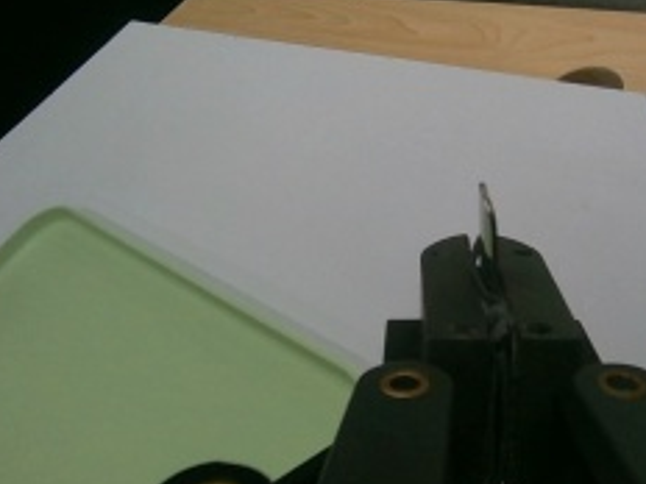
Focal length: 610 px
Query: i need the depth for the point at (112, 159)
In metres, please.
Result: 0.554 m
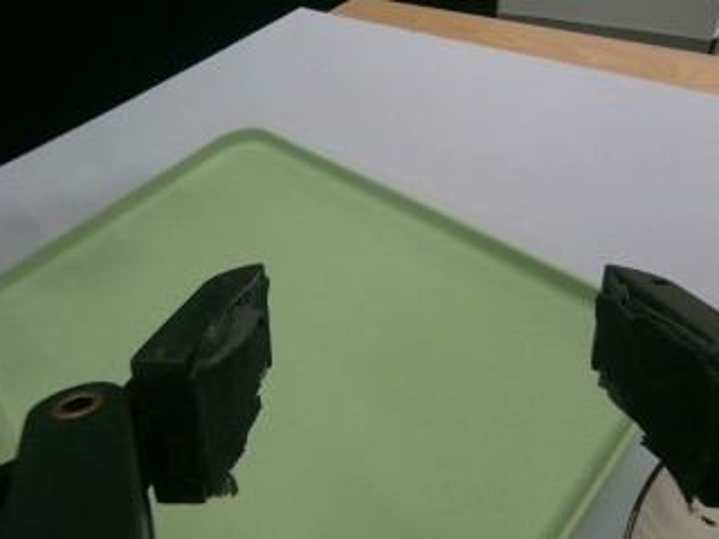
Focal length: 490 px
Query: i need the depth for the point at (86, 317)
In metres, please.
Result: 0.331 m
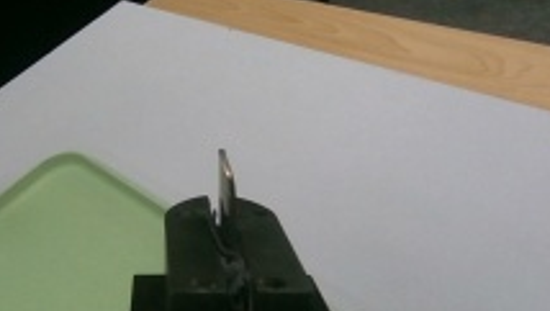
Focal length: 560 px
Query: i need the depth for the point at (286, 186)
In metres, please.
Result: 0.429 m
